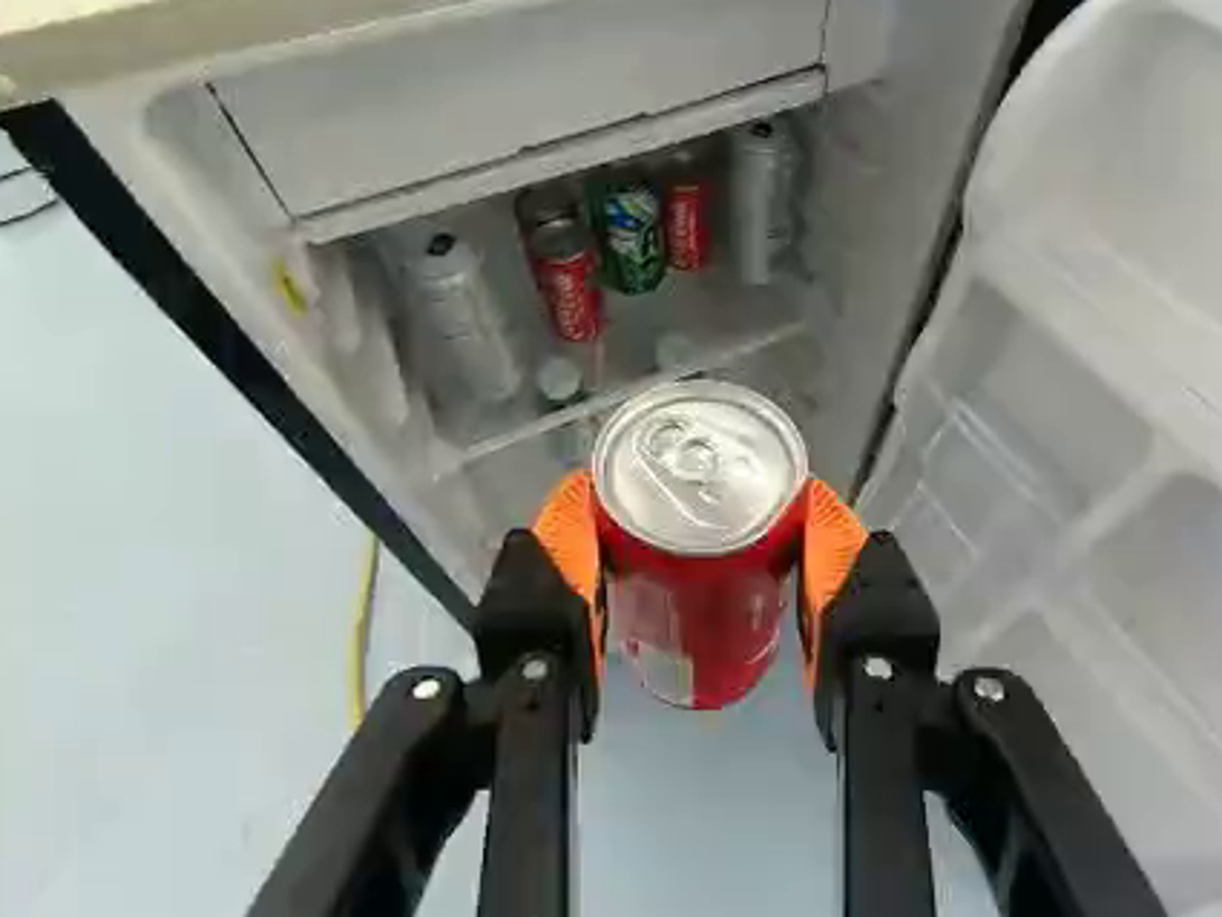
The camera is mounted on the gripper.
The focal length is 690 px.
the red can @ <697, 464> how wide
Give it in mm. My estimate is 47 millimeters.
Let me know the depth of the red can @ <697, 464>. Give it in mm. Estimated at 167 millimeters.
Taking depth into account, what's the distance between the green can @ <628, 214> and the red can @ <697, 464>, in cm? That's roughly 47.3 centimeters.
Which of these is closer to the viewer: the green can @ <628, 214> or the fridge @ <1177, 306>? The fridge is in front.
